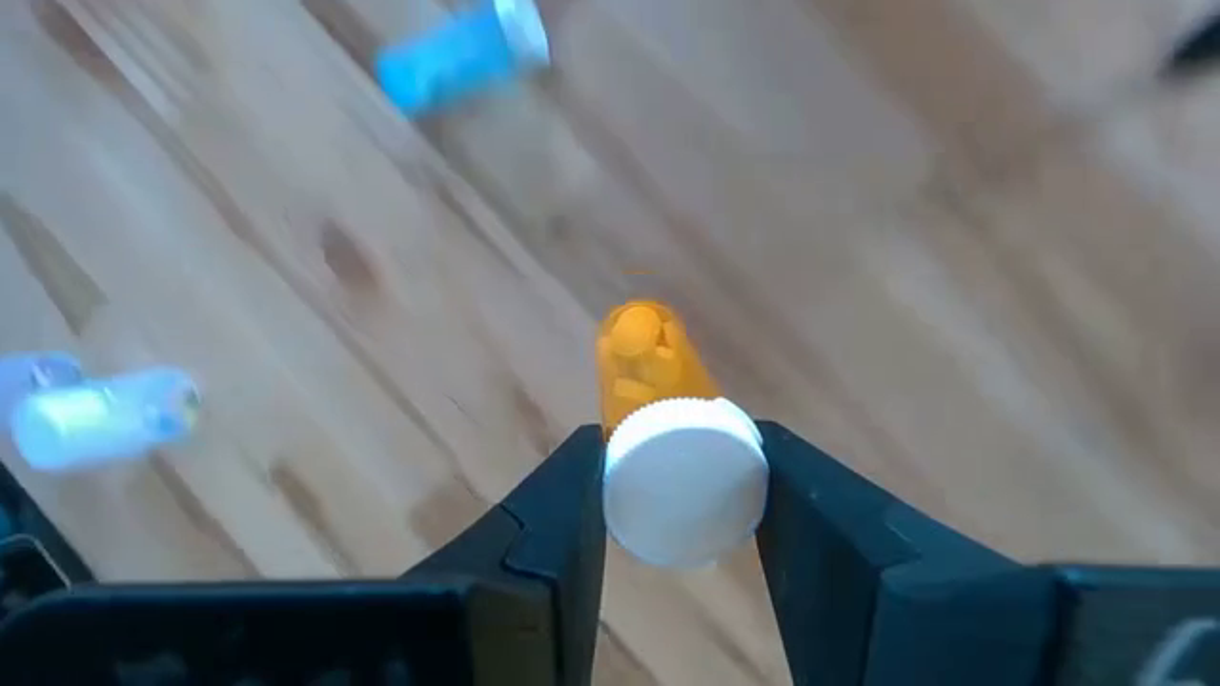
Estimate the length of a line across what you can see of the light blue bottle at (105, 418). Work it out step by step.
Physical size ≈ 3.7 cm
Opposite edges: (98, 380), (114, 460)
Apparent size = √((114 − 98)² + (460 − 380)²) = 82 px
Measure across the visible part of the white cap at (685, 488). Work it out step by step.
Physical size ≈ 2.6 cm
Opposite edges: (685, 399), (685, 566)
Apparent size = 566 − 399 = 167 px
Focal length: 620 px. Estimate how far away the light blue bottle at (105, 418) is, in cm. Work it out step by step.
Depth = focal length × physical size / apparent size = 620 × 3.7 / 82 = 28.0 cm
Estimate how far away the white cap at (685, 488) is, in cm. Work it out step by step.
Depth = focal length × physical size / apparent size = 620 × 2.6 / 167 = 9.7 cm
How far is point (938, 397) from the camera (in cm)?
21.4
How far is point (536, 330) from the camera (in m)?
0.252
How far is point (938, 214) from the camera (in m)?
0.207
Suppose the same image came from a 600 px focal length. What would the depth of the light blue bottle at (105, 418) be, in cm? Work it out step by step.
Depth = focal length × physical size / apparent size = 600 × 3.7 / 82 = 27.1 cm
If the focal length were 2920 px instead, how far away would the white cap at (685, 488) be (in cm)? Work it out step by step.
Depth = focal length × physical size / apparent size = 2920 × 2.6 / 167 = 45.5 cm
